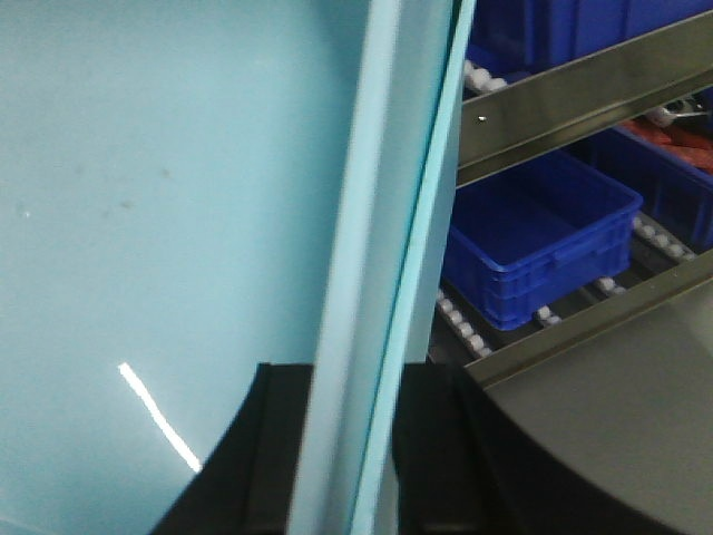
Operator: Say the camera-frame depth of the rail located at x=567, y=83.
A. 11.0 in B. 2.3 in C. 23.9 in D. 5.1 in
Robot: C
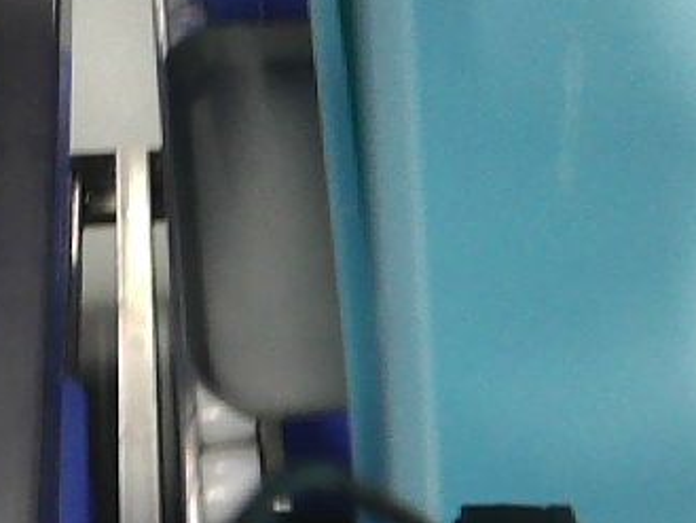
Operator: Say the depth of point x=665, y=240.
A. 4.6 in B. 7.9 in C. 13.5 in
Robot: B
